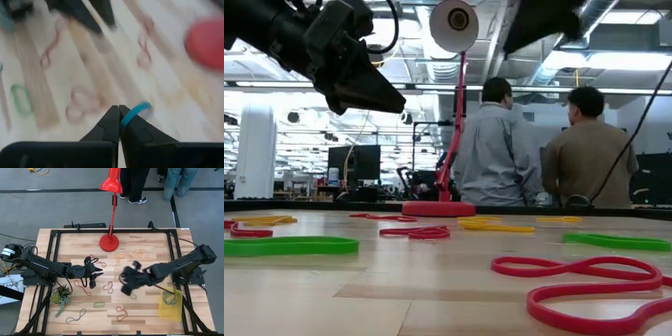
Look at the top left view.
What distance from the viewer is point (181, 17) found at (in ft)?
1.360

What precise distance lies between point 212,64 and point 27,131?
400 millimetres

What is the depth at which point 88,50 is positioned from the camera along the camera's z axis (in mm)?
357

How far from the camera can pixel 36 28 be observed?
1.241ft

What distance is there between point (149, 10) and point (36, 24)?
0.305 metres

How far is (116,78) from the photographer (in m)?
0.331

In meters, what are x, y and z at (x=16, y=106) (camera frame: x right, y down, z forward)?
(-0.192, 0.046, 0.294)

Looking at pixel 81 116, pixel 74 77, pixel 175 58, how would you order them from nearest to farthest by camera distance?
pixel 81 116
pixel 74 77
pixel 175 58

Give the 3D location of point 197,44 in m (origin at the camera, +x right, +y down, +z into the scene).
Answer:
(0.189, -0.089, 0.348)

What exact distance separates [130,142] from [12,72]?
34.4 centimetres

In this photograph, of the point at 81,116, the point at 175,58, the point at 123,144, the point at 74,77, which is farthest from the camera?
the point at 175,58

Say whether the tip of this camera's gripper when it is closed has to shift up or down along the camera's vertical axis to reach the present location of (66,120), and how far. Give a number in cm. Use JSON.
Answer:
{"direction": "down", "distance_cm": 5.1}

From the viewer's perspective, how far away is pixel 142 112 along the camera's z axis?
0.998ft

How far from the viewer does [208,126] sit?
30.0 centimetres

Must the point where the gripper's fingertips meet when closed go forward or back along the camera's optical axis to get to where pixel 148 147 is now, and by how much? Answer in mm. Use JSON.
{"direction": "back", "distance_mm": 55}

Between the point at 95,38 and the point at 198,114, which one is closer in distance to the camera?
the point at 198,114

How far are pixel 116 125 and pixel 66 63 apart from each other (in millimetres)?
293

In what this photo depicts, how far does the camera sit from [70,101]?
0.999 ft

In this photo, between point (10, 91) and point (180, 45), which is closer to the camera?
point (10, 91)

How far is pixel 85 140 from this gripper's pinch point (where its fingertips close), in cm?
5.2

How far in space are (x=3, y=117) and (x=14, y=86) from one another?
0.066m

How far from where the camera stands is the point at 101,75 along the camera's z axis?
1.089 ft

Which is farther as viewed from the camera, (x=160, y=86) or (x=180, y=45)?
(x=180, y=45)

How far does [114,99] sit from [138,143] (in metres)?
0.248

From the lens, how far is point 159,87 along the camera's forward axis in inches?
12.90

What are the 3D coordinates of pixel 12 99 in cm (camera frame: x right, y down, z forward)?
(-20.6, 3.2, 29.9)

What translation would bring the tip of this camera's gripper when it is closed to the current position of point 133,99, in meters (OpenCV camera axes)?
(0.039, 0.012, 0.205)
